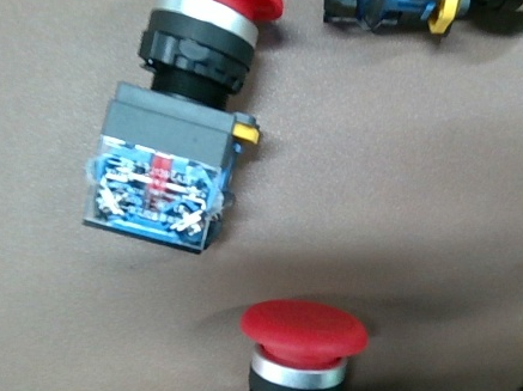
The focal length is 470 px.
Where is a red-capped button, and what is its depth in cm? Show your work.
Pixel: (305, 334)
Edges: (245, 334), (366, 334)
Size in the image = 366 - 245 = 121 px
Physical size ≈ 3.8 cm
Distance = focal length × physical size / size in the image = 470 × 3.8 / 121 = 14.8 cm
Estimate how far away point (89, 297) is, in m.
0.153
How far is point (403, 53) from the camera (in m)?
0.155
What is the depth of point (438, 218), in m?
0.163
